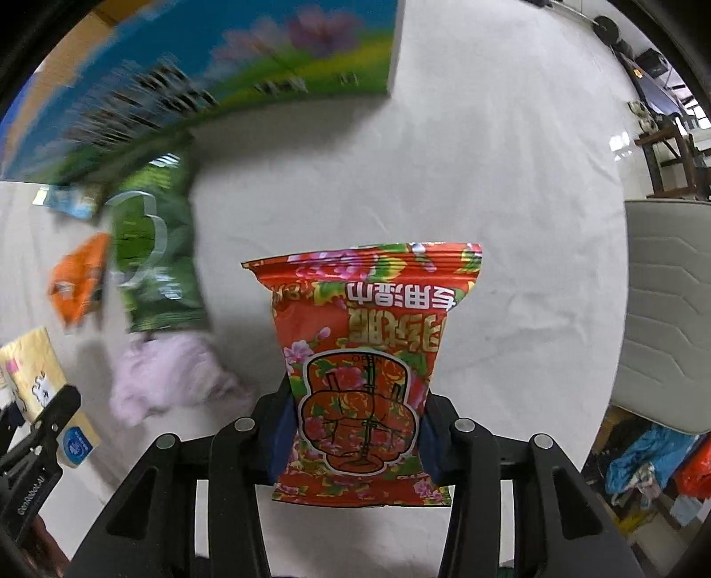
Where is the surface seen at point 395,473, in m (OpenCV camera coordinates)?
(0.015, 0.067, 0.090)

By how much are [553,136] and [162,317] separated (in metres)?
0.300

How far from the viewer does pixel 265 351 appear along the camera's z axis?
151 millimetres

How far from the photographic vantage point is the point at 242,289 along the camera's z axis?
14.7 cm

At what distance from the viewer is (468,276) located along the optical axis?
0.081 metres

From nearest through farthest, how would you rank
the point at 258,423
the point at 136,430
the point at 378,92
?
the point at 258,423
the point at 378,92
the point at 136,430

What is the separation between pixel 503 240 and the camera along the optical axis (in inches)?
5.54

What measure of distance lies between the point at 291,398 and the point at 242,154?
0.457 feet

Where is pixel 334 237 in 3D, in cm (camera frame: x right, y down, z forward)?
(-1.1, -3.4, 14.3)

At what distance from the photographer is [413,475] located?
0.293 feet

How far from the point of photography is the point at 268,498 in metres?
0.165

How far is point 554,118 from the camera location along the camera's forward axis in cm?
12.8

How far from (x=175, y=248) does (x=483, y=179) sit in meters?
0.193

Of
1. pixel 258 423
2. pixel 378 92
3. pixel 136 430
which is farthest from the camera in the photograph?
pixel 136 430

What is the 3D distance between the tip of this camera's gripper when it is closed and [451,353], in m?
0.057

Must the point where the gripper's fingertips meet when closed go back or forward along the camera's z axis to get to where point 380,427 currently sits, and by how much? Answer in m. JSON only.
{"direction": "back", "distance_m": 0.039}

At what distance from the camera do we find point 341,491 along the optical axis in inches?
3.45

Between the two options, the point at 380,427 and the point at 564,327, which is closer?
the point at 380,427

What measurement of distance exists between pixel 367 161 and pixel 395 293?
94mm

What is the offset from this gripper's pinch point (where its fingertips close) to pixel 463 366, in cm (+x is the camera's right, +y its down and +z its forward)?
(6.2, 0.2, 2.0)

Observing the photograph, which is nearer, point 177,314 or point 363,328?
point 363,328

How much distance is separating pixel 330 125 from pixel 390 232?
0.075 meters

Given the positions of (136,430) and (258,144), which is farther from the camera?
(136,430)

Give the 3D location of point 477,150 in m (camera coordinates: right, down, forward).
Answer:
(0.073, -0.090, 0.135)

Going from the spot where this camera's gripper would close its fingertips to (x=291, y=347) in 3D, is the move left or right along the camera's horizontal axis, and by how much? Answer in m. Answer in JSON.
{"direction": "left", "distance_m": 0.022}

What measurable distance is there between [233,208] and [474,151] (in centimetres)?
14.6

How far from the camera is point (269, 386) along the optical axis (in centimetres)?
15.4
